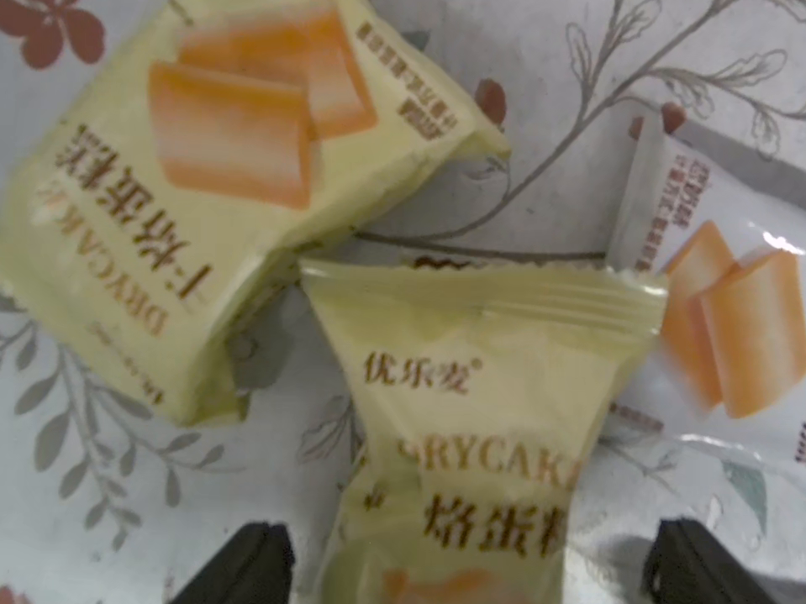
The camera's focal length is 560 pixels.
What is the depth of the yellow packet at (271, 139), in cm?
7.9
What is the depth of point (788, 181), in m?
0.107
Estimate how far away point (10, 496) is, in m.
0.103
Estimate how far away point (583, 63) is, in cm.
10.1
